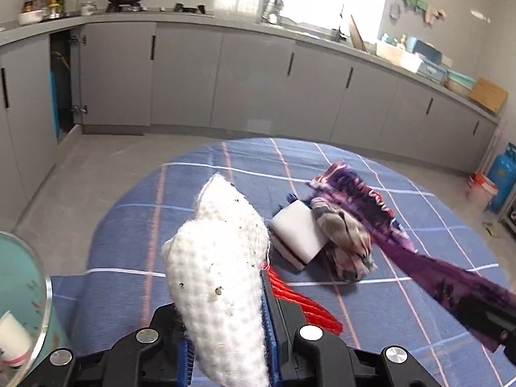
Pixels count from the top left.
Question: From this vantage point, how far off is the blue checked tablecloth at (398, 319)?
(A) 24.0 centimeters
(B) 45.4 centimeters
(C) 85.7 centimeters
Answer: A

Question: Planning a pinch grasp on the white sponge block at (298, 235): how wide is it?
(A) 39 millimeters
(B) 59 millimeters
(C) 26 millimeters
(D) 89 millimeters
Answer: B

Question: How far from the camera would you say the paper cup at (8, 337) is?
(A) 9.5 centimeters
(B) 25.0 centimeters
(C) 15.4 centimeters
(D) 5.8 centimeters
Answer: B

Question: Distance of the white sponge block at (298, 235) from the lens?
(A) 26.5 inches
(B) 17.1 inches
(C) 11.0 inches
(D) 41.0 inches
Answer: C

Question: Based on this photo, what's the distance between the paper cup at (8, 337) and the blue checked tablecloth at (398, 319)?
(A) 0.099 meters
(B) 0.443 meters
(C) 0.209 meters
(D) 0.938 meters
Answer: B

